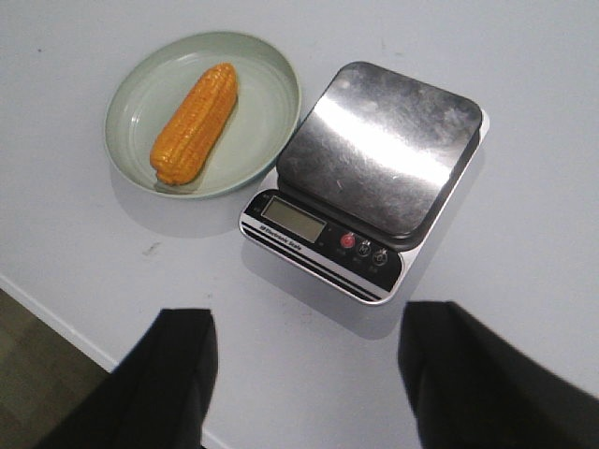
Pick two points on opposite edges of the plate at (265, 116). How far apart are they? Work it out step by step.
Real span ≈ 19.5 cm
Edge pixels: (107, 115), (298, 115)
Span in pixels = 298 - 107 = 191 px
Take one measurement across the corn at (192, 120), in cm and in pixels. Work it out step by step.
Real span ≈ 4.5 cm
Edge pixels: (176, 112), (219, 135)
Span in pixels = √((219 - 176)² + (135 - 112)²) = 49 px
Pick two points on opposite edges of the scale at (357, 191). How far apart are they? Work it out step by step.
Real span ≈ 14.1 cm
Edge pixels: (295, 133), (438, 214)
Span in pixels = √((438 - 295)² + (214 - 133)²) = 164 px
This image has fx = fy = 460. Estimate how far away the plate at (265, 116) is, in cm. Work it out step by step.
Distance from the camera = focal length · real span / span in pixels = 460 · 19.5 / 191 = 47.0 cm
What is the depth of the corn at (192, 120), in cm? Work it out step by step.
Distance from the camera = focal length · real span / span in pixels = 460 · 4.5 / 49 = 42.2 cm
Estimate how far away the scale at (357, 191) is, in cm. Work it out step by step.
Distance from the camera = focal length · real span / span in pixels = 460 · 14.1 / 164 = 39.5 cm
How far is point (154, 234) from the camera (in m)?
0.431
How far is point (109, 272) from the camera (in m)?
0.420
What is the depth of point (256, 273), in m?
0.399
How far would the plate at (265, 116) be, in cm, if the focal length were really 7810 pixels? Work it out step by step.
Distance from the camera = focal length · real span / span in pixels = 7810 · 19.5 / 191 = 797.4 cm
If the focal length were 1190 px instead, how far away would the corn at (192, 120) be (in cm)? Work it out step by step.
Distance from the camera = focal length · real span / span in pixels = 1190 · 4.5 / 49 = 109.3 cm
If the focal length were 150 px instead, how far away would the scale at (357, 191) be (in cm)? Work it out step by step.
Distance from the camera = focal length · real span / span in pixels = 150 · 14.1 / 164 = 12.9 cm
